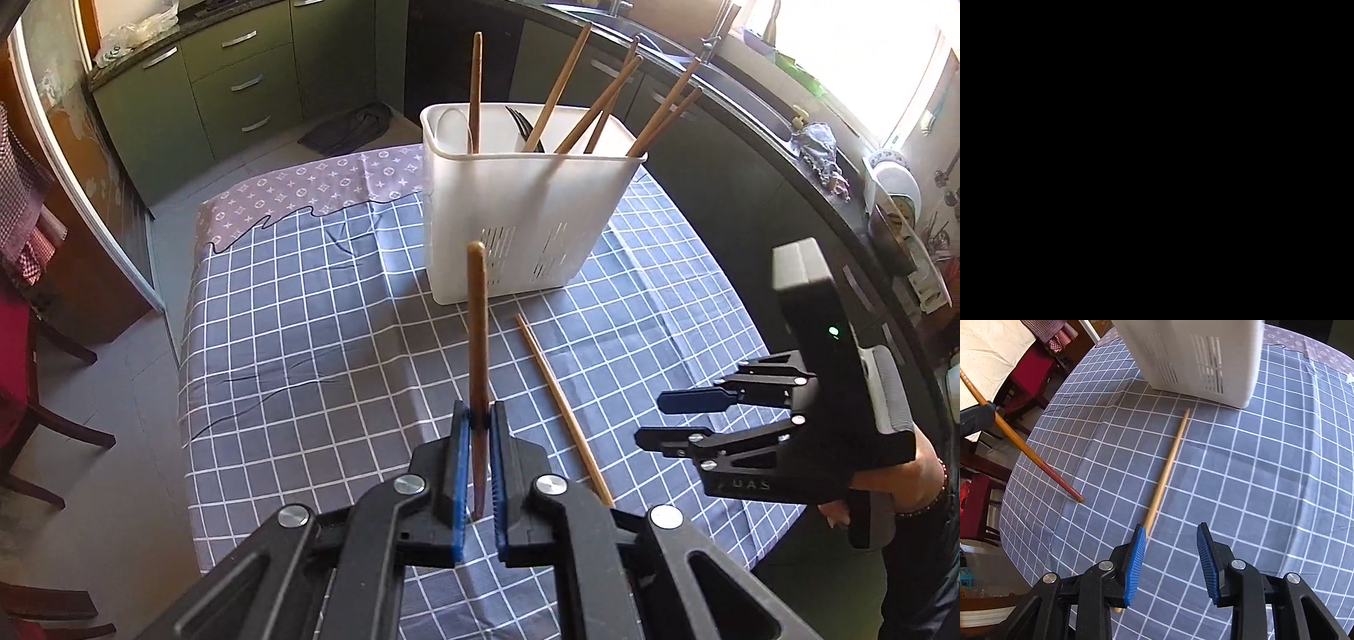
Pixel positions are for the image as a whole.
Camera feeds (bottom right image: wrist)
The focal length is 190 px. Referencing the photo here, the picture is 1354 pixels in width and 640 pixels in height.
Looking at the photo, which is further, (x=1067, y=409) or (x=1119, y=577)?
(x=1067, y=409)

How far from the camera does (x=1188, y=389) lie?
20.1 centimetres

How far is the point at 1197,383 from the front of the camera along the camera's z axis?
0.595ft

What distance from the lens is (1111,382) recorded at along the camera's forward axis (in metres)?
0.271

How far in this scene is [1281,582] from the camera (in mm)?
59

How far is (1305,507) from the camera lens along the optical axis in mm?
139

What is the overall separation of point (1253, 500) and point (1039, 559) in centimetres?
28.8

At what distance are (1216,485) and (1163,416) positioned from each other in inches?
4.08

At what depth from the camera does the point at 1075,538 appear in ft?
0.684

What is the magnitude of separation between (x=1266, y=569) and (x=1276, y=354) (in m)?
0.289

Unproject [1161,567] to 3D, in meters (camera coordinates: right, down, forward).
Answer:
(0.003, 0.084, 0.169)

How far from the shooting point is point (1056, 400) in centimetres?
31.2

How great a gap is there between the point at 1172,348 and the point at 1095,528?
0.204 meters

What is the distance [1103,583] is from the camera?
2.71 inches

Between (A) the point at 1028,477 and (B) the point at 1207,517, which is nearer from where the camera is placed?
(B) the point at 1207,517

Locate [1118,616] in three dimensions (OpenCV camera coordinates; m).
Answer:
(-0.045, 0.149, 0.165)
